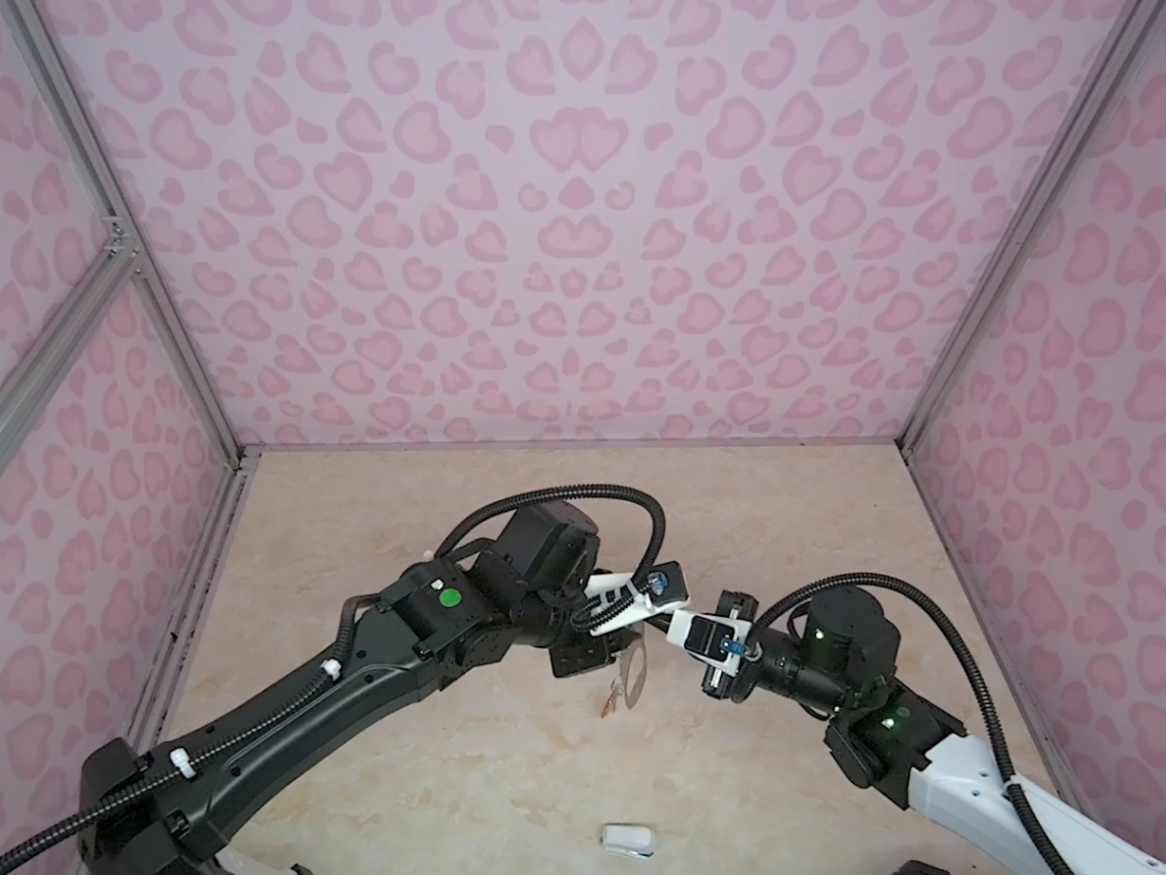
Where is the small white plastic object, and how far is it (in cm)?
(621, 838), 81.0 cm
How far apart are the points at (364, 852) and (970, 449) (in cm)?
104.6
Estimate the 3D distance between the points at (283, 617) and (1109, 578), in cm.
107.3
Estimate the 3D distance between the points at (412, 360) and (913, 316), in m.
0.766
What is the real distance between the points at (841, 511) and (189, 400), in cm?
106.2
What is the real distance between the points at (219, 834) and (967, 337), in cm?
114.7
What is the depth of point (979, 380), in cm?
108.7
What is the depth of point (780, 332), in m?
1.096
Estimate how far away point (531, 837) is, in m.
0.832
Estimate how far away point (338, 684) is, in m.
0.460
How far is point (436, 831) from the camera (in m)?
0.837
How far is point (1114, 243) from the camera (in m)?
0.835
